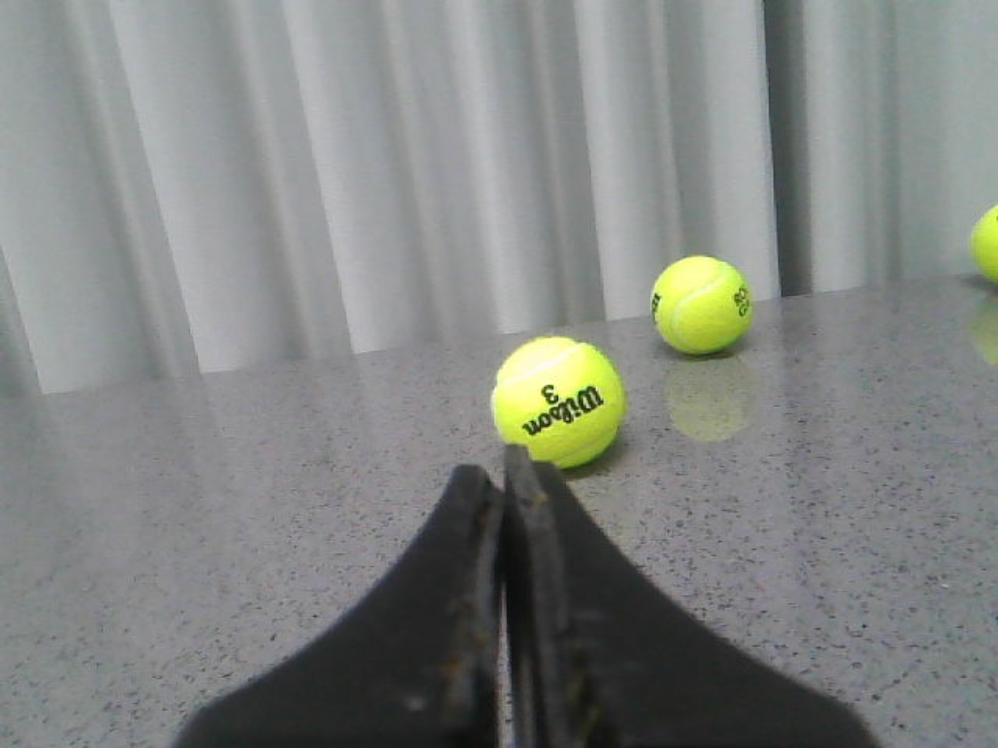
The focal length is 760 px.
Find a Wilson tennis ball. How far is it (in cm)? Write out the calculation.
Location: (559, 401)
Edges: (496, 382), (621, 419)
Span in pixels = √((621 − 496)² + (419 − 382)²) = 130 px
Actual span ≈ 6.5 cm
Depth = focal length × actual span ÷ span in pixels = 760 × 6.5 ÷ 130 = 38.0 cm
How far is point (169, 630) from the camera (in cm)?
31.2
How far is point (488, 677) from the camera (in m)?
0.076
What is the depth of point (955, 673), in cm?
22.6
